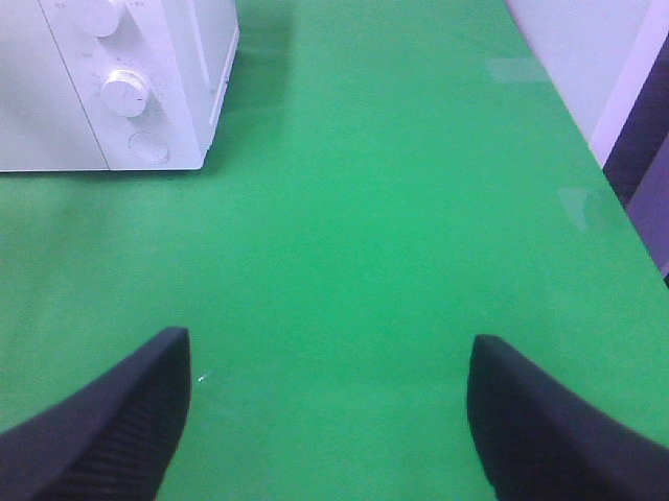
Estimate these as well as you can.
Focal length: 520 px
Is the 0.02 m opening of the gripper too small for the round button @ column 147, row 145? Return a boolean. -> True
the move from the round button @ column 147, row 145 to the white microwave @ column 115, row 84 in camera left/right, up/down, forward/back? [m] -> Left: 0.004 m, then up: 0.040 m, then back: 0.061 m
